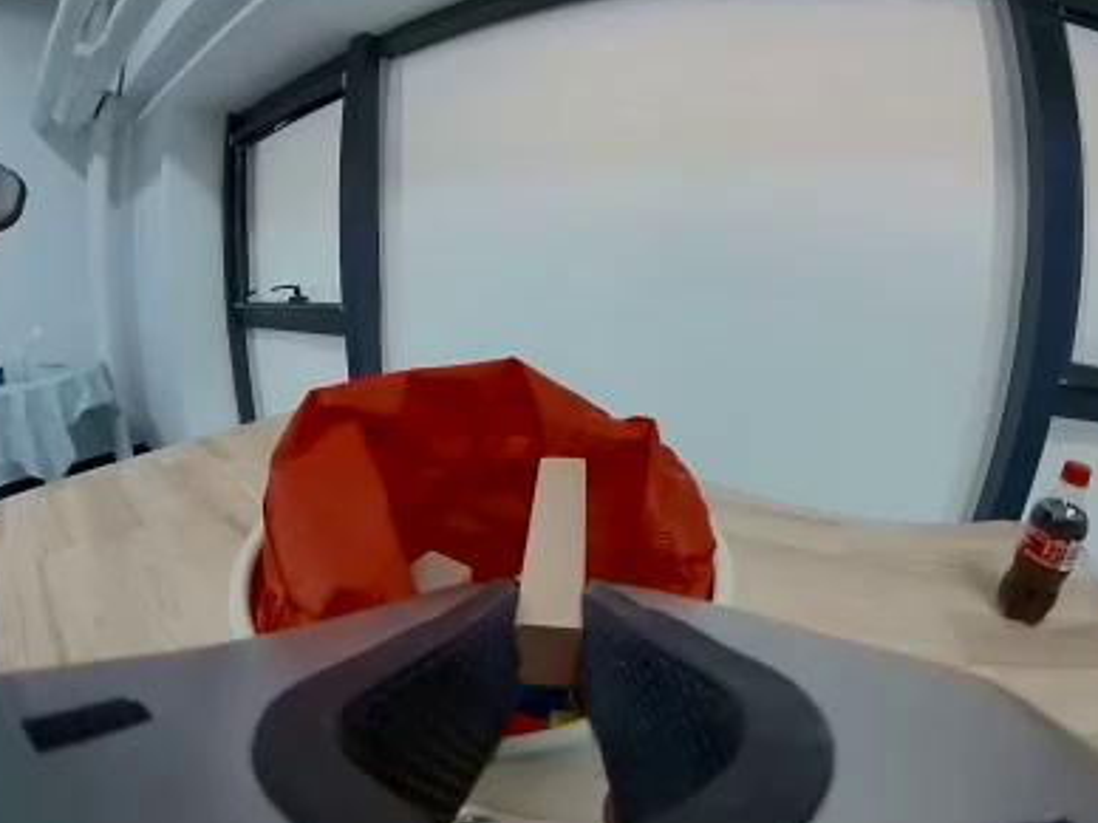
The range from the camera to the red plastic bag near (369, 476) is 15 cm.
